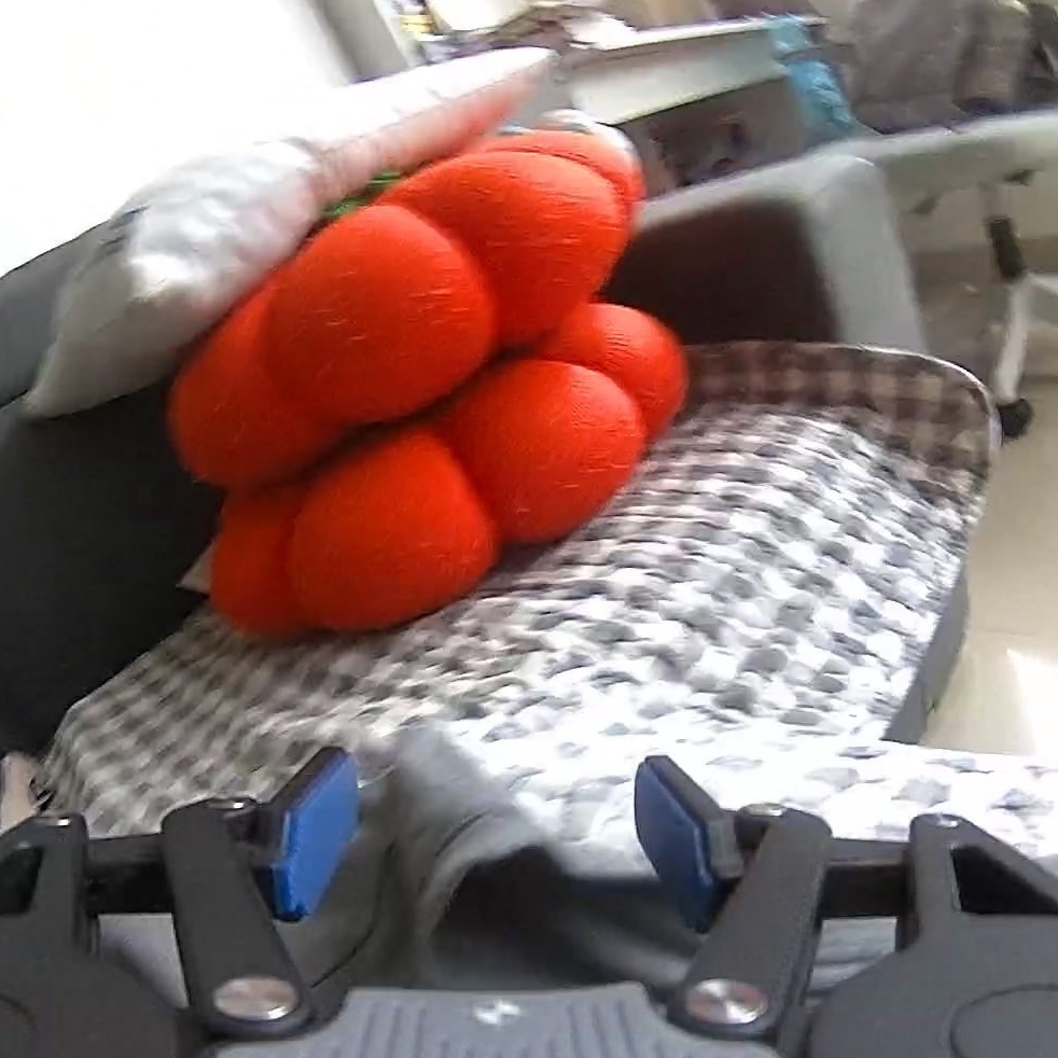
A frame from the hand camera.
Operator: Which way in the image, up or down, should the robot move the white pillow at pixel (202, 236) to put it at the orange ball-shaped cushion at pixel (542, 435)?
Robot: down
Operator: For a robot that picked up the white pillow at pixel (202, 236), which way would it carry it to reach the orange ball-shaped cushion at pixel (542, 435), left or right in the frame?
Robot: right
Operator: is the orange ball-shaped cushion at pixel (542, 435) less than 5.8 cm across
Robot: no
